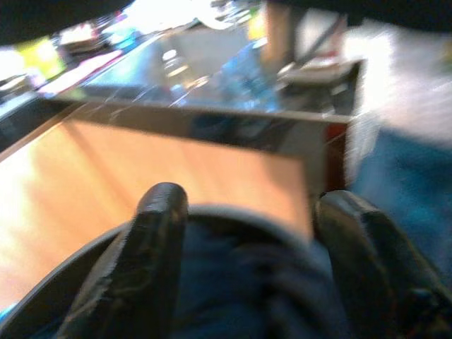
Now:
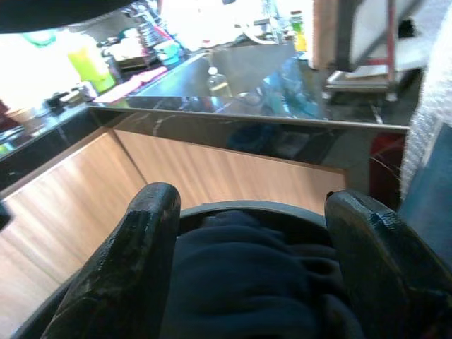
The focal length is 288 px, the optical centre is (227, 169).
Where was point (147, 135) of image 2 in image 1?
[105, 124]
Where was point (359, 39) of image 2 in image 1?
[309, 34]
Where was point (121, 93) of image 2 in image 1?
[71, 81]
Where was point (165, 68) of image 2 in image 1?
[119, 52]
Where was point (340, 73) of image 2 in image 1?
[293, 65]
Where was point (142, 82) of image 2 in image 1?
[94, 69]
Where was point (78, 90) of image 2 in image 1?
[21, 78]
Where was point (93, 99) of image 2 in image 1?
[40, 87]
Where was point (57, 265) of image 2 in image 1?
[15, 266]
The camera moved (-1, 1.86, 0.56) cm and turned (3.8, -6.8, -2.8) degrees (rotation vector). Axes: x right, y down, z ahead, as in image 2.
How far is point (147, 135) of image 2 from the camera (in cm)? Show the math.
Same point in image 1: (105, 124)
Lens distortion: small
Without the rotation = (105, 124) rotated by (-3.8, 6.8, 2.8) degrees = (146, 140)
Disparity in y = 140 - 135 = 5 px, too small to triangulate
Estimated depth: about 98.5 cm
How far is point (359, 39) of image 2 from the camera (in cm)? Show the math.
Same point in image 1: (309, 34)
Lens distortion: small
Without the rotation = (309, 34) rotated by (-3.8, 6.8, 2.8) degrees = (351, 56)
Disparity in y = 56 - 39 = 17 px
Pixels from centre = 56 - 169 = -113 px
Depth = (focal length * move down - pixels from centre * move ahead) / disparity = (288 * 1.86 - (-113) * 0.56) / 17 = (535.68 - (-63.28)) / 17 = 598.96 / 17 = 35.2 cm
